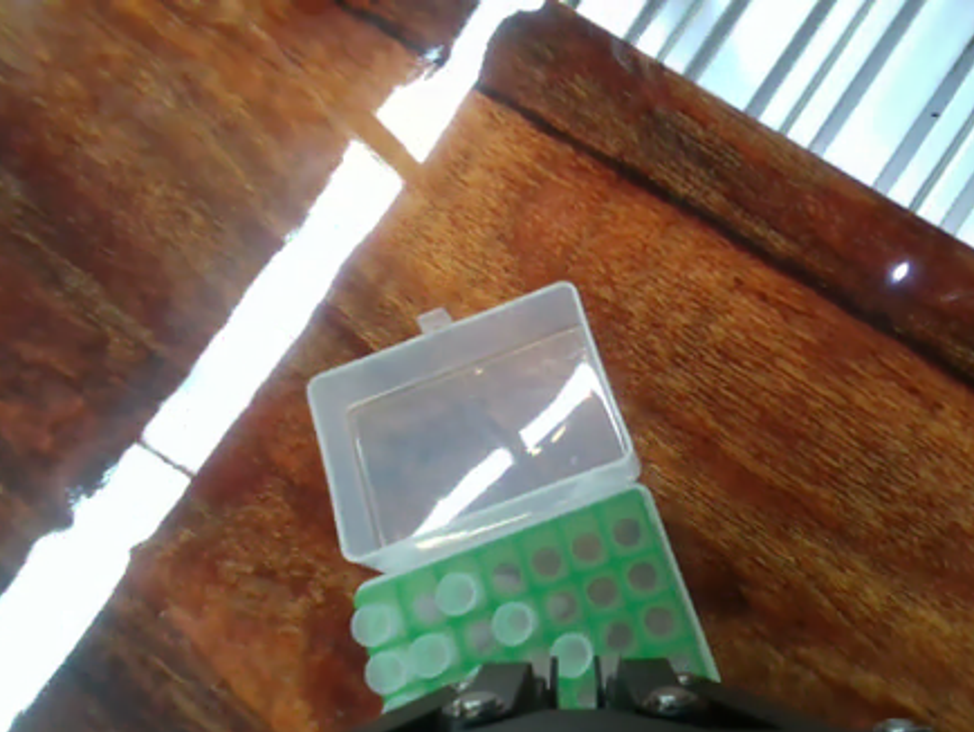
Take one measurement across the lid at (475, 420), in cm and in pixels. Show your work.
Physical size ~ 15.2 cm
Opposite edges: (327, 474), (602, 375)
Size in the image = sqrt((602 - 327)**2 + (474 - 375)**2) = 292 px
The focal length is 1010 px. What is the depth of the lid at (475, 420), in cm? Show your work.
Distance = focal length * physical size / size in the image = 1010 * 15.2 / 292 = 52.6 cm
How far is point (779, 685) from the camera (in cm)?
51.3
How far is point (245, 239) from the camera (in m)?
0.585
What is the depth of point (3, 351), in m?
0.598
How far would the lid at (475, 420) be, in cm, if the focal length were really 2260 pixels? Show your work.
Distance = focal length * physical size / size in the image = 2260 * 15.2 / 292 = 117.6 cm
